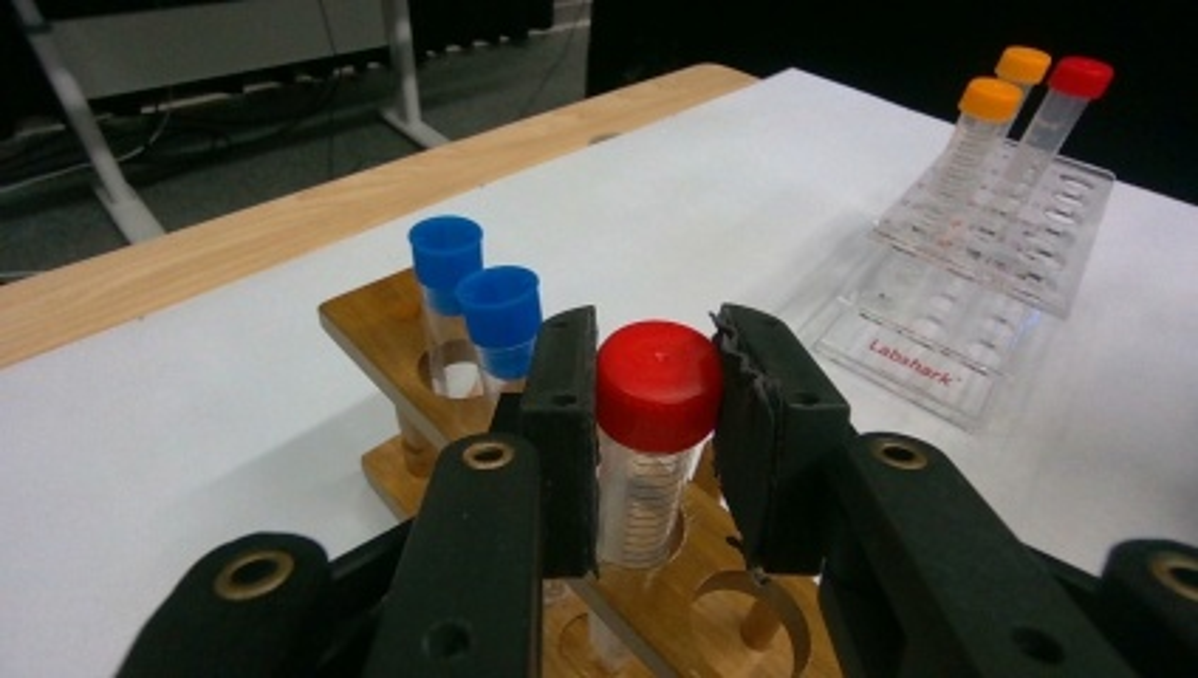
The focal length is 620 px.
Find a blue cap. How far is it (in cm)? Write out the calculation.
Location: (447, 235)
Edges: (445, 216), (445, 314)
Size in the image = 314 − 216 = 98 px
Real size ≈ 2.3 cm
Distance from the camera = focal length × real size ÷ size in the image = 620 × 2.3 ÷ 98 = 14.6 cm
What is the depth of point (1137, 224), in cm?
43.4
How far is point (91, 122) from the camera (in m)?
1.279
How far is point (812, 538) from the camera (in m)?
0.079
